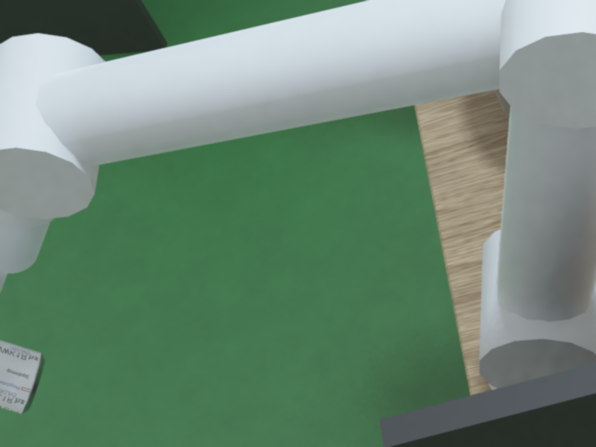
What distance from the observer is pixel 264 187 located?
274.2cm

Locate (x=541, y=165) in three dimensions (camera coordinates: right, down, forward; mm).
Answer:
(154, -37, 1183)

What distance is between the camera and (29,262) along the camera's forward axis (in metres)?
1.44

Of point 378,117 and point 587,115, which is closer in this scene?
point 587,115

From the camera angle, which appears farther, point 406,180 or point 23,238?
point 406,180

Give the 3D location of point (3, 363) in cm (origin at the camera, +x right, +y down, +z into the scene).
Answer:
(-24.2, 11.5, 153.3)

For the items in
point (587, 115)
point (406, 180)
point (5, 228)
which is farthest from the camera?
point (406, 180)

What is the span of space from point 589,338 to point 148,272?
4.726 feet

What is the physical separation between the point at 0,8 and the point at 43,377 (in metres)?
0.61

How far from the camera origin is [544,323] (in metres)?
1.34

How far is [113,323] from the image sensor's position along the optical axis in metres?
2.70

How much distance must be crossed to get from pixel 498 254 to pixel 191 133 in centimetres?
27.4

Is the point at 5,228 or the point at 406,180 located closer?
the point at 5,228

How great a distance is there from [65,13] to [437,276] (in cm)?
76.2

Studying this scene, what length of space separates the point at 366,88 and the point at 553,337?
27.9 centimetres

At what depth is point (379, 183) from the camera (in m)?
2.68

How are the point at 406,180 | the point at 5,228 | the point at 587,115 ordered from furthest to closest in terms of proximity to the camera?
1. the point at 406,180
2. the point at 5,228
3. the point at 587,115

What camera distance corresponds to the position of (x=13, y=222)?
1.39 metres

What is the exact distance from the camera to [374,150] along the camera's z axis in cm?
271.3

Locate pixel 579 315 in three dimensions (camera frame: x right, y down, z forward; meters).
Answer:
(0.205, 0.067, 1.355)

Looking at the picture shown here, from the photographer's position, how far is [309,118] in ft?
3.96

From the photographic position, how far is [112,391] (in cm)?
263.3

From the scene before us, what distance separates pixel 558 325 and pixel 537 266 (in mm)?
78
